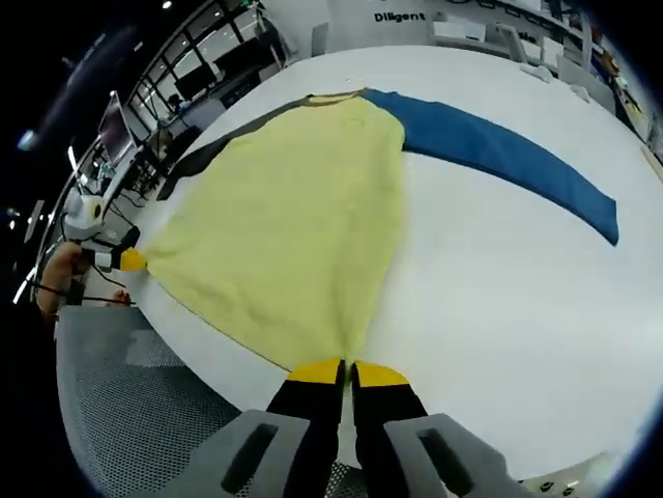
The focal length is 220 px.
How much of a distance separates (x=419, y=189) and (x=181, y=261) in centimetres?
27.6

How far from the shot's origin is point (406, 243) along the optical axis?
0.534 ft

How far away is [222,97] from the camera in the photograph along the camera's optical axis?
1384 millimetres

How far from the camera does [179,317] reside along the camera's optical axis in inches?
7.52

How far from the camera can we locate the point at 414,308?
140mm

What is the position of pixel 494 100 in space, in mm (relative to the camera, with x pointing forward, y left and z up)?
(239, -269, 285)

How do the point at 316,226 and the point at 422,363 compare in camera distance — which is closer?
the point at 422,363

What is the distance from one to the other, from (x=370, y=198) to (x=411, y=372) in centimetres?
14.0

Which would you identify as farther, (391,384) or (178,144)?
(178,144)

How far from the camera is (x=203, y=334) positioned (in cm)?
17.3

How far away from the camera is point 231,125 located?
43.4cm

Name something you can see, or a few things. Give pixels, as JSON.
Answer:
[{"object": "grey mesh chair", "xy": [135, 415]}]

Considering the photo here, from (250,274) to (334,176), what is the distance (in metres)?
0.12

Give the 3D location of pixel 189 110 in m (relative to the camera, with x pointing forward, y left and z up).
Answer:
(1.438, 1.609, 1.555)

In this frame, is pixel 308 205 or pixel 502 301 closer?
pixel 502 301

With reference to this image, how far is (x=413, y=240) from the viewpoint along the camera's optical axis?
0.16 m

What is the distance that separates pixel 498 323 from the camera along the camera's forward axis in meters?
0.12

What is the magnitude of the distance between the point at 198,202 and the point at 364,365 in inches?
12.94
